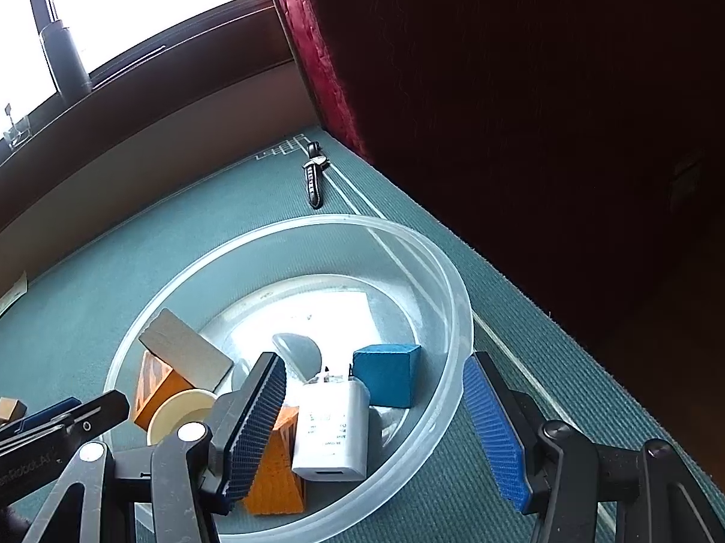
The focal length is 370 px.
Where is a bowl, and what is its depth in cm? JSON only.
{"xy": [346, 283], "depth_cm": 25.8}
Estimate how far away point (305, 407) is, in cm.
15.7
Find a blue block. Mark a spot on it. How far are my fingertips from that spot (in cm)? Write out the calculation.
Where the fingertips would meet: pixel (379, 364), depth ≈ 12.9 cm
Blue block: pixel (386, 369), depth ≈ 17.4 cm
Forward = object depth − fingertip depth = 17.4 − 12.9 = 4.5 cm
Right of the fingertips ≈ 0.4 cm
Down from the fingertips ≈ 1.5 cm
Straight-line distance = √(forward² + right² + down²) = √(4.5² + 0.4² + 1.5²) = 4.8 cm
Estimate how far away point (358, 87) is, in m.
0.397
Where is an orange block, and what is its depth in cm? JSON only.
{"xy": [276, 491], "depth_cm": 13.7}
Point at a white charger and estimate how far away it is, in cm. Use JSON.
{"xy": [333, 404], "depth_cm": 15.5}
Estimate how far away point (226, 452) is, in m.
0.067
